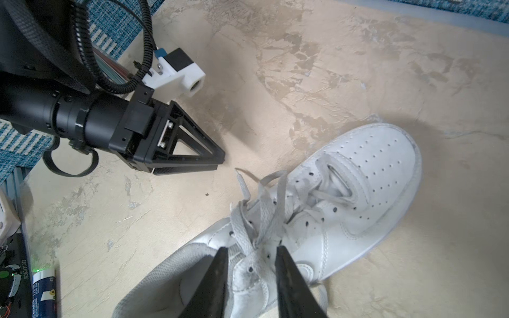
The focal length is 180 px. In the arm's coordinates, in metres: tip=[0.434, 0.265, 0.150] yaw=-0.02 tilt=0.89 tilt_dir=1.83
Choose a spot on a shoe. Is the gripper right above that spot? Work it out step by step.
Shoe: at (333, 207)
Where the gripper would land: (264, 253)
Gap right in the image ≈ 0.049 m
Gap up in the image ≈ 0.029 m
Image right, in the arm's axes = (cos(yaw), sin(yaw)) = (cos(-0.02), sin(-0.02)) = (1.000, -0.020)
Image up, in the arm's axes = (-sin(yaw), cos(yaw)) = (0.020, 1.000)
Move = gap right × image right + gap up × image up = 0.049 × (1.000, -0.020) + 0.029 × (0.020, 1.000) = (0.050, 0.028) m
New position = tip + move = (0.434, 0.265) + (0.050, 0.028) = (0.484, 0.293) m
Distance to move = √(0.050² + 0.028²) = 0.057 m
Lined up (within 0.02 m)? 0.057 ≥ 0.02, so no
